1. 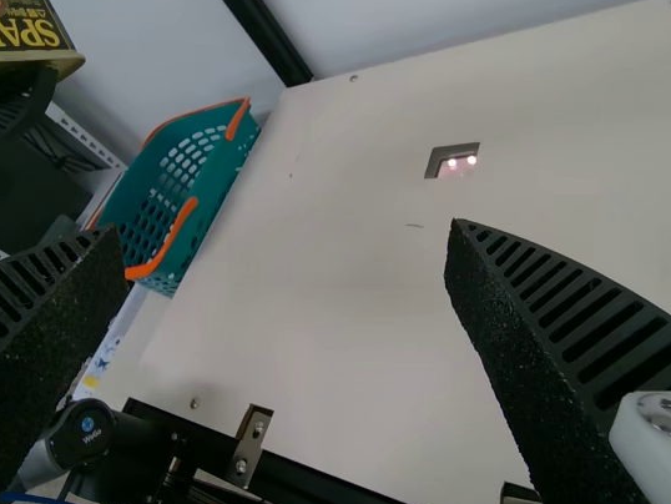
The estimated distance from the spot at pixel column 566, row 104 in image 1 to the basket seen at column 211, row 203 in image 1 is 0.53 m.
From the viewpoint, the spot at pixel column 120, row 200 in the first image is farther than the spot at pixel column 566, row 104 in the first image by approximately 0.36 m.
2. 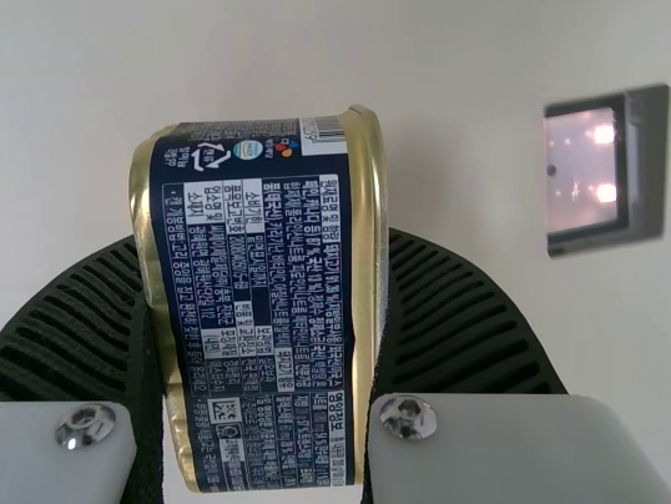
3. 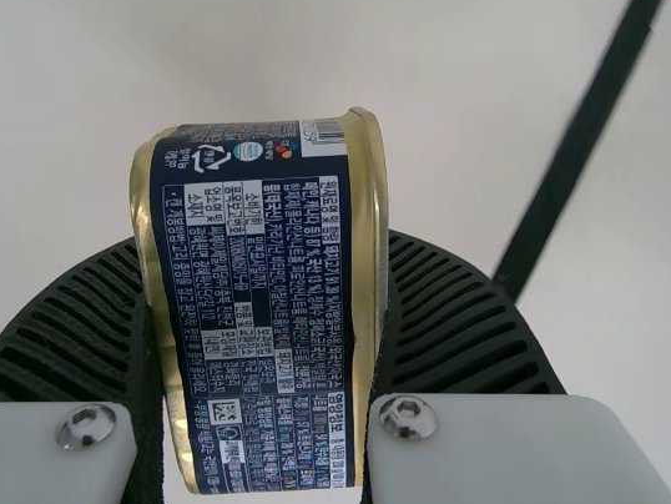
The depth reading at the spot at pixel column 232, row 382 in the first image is 0.59 m.
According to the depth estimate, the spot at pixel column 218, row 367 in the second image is 0.10 m from the camera.
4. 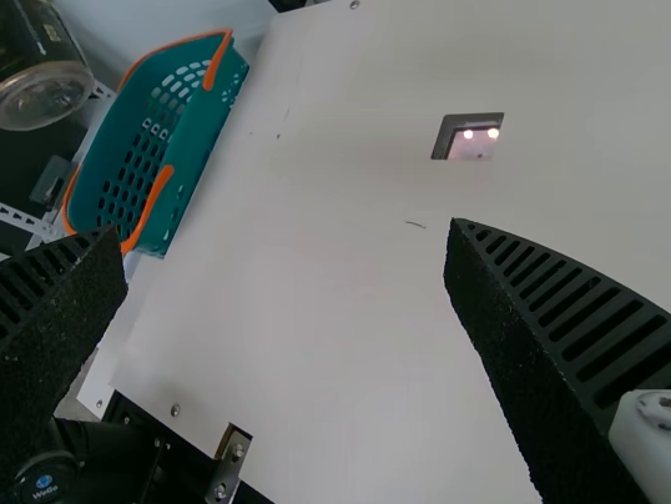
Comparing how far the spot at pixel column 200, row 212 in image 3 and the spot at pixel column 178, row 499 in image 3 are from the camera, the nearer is the spot at pixel column 200, row 212 in image 3.
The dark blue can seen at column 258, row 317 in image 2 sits 0.09 m from the camera.
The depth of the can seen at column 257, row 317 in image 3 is 0.09 m.
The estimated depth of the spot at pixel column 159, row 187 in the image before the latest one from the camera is 0.09 m.
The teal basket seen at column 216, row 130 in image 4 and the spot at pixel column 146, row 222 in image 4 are 0.17 m apart.
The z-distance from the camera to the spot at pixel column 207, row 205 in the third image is 0.09 m.
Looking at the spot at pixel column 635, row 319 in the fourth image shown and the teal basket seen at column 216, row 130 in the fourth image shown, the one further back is the teal basket seen at column 216, row 130 in the fourth image shown.
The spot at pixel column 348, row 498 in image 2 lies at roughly 0.22 m from the camera.
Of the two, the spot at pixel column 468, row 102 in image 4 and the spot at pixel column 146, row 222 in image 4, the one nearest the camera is the spot at pixel column 468, row 102 in image 4.
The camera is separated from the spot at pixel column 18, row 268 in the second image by 0.16 m.
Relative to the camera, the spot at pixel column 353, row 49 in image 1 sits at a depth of 0.85 m.
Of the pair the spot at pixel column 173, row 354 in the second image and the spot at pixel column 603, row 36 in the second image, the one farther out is the spot at pixel column 603, row 36 in the second image.
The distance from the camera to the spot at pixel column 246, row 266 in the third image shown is 0.09 m.
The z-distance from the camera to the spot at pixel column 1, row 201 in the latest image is 1.08 m.
